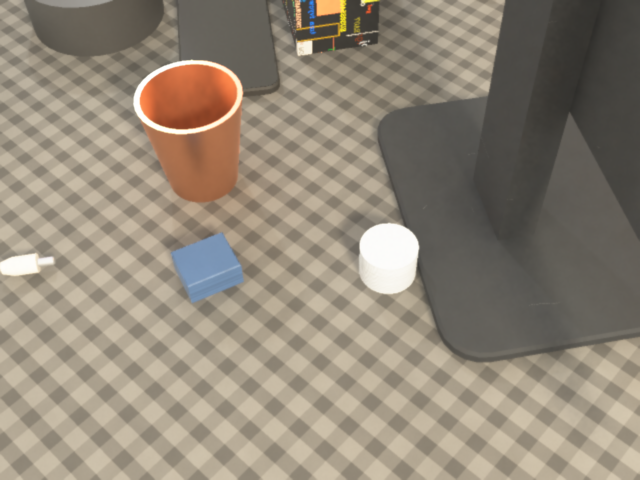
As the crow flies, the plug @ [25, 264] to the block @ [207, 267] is 12.1 cm.
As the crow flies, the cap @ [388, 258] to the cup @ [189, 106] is 18.1 cm.
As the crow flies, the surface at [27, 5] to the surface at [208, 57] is 15.4 cm.
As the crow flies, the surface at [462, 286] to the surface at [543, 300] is 5.0 cm.
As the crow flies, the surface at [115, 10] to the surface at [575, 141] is 36.9 cm.
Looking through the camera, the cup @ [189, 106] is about 57.7 cm away.
